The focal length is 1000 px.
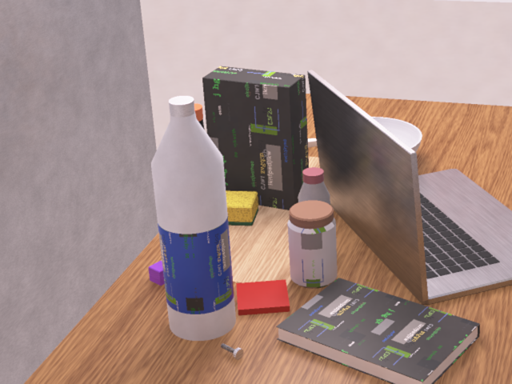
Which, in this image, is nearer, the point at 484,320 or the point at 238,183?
the point at 484,320

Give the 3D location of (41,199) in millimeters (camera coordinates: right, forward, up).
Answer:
(-392, 1827, -14)

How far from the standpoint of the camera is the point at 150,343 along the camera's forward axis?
4.209 ft

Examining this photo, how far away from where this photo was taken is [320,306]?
130.1cm

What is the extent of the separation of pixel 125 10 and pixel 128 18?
0.022m

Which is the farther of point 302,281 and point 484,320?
point 302,281

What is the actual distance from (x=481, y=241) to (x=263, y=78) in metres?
0.411

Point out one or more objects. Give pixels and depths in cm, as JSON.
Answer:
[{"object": "book", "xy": [379, 334], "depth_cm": 123.7}, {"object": "jar", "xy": [312, 244], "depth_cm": 134.3}]

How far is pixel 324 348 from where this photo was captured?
4.028ft

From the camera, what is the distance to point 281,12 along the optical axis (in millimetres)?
5857

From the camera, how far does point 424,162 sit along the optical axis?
1.736 m

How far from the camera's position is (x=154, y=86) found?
481.5cm

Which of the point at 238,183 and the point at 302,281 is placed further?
the point at 238,183

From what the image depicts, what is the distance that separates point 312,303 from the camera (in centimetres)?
130.9

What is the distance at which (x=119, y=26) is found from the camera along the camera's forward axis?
80.91 inches

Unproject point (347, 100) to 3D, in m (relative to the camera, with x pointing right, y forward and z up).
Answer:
(0.128, 1.397, 0.128)

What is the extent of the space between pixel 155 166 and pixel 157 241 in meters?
0.350

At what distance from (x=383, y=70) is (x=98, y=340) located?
3695 millimetres
